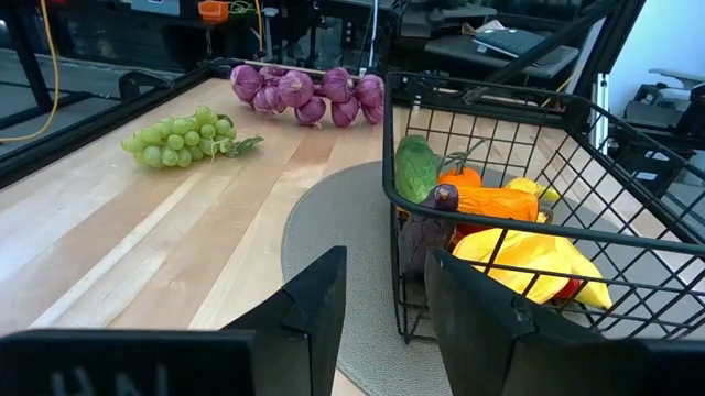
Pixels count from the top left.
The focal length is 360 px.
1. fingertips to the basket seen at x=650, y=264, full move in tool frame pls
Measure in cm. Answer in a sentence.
From the current fingertip position, the basket seen at x=650, y=264 is reached by moving 28.1cm right, 12.3cm down and 21.1cm forward.
